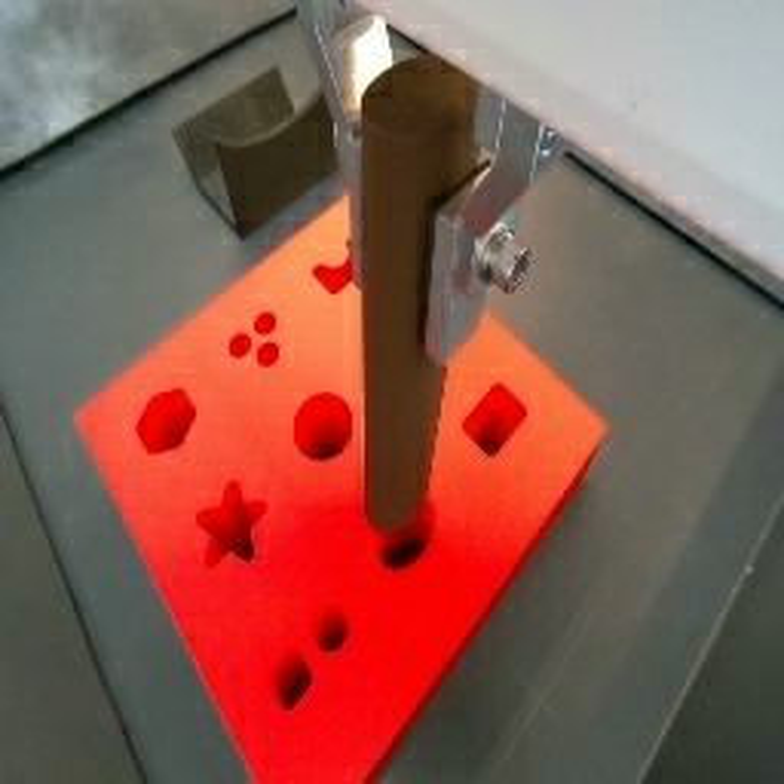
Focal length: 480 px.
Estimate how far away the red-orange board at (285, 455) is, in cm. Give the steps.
Actual size ≈ 22.8 cm
Opposite edges: (170, 340), (466, 636)
Apparent size = sqrt((466 - 170)^2 + (636 - 340)^2) = 419 px
Distance = focal length * actual size / apparent size = 480 * 22.8 / 419 = 26.1 cm
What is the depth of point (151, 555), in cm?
25.1
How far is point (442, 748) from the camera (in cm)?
25.3
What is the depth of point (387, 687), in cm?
22.2
